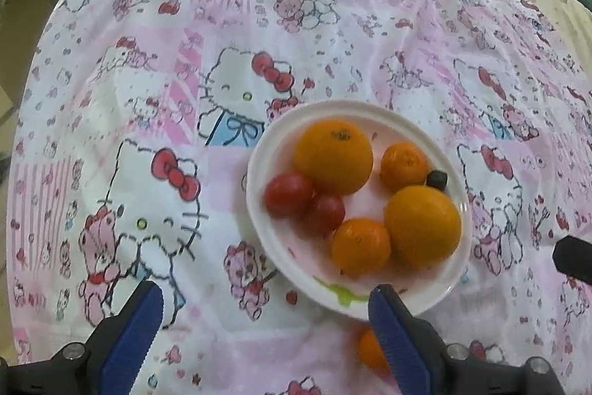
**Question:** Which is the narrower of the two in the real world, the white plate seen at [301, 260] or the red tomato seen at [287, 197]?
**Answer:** the red tomato

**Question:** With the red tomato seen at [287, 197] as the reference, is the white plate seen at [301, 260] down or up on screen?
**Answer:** down

